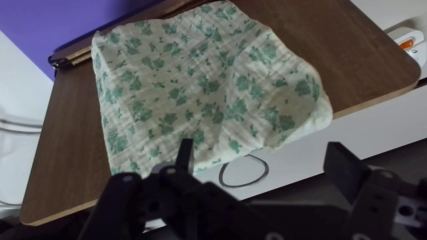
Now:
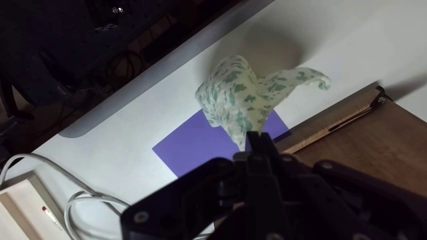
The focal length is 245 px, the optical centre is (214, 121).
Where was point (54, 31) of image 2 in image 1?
out of view
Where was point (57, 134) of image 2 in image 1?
out of view
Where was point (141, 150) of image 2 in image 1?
out of view
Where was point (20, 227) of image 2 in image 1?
out of view
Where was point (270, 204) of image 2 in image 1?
on the gripper
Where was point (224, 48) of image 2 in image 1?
out of view
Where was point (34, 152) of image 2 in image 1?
out of view
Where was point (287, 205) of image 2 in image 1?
on the gripper
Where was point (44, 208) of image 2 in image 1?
out of view
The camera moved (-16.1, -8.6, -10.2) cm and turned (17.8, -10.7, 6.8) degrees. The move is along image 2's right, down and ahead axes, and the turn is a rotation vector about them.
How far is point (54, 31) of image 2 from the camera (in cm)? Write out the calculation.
Match in image 1: out of view, so can't triangulate
Depth by eye ≈ 45.1 cm
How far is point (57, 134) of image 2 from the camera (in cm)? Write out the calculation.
Match in image 1: out of view, so can't triangulate
Depth by eye ≈ 54.6 cm
